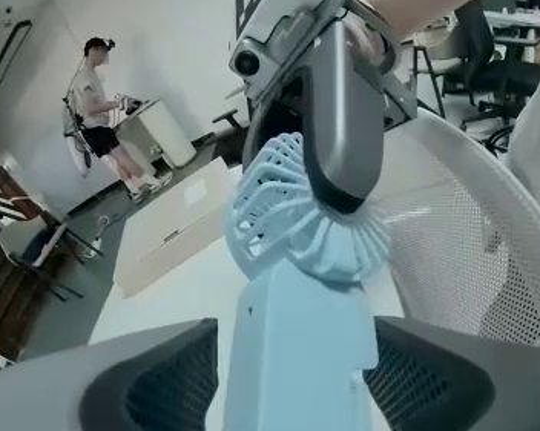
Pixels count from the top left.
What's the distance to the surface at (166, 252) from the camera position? 43.4 cm
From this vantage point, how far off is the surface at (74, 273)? 191.8 cm
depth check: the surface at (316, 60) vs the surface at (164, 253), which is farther the surface at (164, 253)
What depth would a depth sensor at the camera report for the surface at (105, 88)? 218.9 cm
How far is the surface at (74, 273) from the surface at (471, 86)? 368.7 cm
